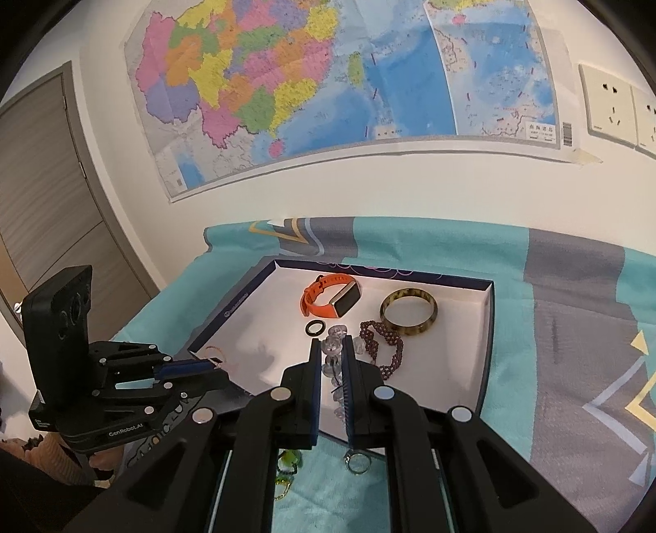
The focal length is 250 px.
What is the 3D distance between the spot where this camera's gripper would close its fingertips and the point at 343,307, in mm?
149

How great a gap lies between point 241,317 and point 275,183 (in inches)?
9.72

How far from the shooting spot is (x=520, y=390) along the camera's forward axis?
0.494 feet

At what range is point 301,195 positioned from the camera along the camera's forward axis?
40.8cm

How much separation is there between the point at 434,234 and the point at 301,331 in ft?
0.692

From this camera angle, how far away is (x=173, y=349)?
1.030 feet

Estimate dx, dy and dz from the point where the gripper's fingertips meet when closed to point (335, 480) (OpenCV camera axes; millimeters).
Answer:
(4, 111, 17)

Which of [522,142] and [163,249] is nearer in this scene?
[522,142]

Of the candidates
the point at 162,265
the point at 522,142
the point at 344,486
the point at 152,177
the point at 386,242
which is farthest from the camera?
the point at 162,265

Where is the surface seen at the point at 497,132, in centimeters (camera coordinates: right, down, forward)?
(19.1, -17.2, 19.9)

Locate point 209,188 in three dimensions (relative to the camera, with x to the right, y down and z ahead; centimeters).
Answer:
(-28.6, -22.6, 51.8)

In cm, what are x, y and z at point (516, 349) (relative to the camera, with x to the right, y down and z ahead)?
(17.2, 6.0, 17.8)

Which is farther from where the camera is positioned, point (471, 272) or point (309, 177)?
point (309, 177)

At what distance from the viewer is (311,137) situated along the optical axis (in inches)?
12.78

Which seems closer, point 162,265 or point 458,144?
point 458,144

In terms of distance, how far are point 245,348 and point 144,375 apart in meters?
0.134

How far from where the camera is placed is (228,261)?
1.633ft

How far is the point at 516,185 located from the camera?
0.225 metres

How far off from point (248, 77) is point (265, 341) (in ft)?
1.318

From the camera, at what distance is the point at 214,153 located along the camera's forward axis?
0.436 m

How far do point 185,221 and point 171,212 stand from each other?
0.090m

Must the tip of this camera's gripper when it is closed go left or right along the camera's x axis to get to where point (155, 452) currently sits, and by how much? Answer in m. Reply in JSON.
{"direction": "left", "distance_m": 0.050}

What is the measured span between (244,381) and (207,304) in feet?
0.638

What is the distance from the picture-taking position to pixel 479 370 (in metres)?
0.177

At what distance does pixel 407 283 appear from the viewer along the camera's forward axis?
0.893ft

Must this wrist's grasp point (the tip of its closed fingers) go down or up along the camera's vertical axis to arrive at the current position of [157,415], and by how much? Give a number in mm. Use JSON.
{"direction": "down", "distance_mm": 45}

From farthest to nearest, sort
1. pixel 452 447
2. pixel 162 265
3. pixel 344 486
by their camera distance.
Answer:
pixel 162 265 > pixel 344 486 > pixel 452 447
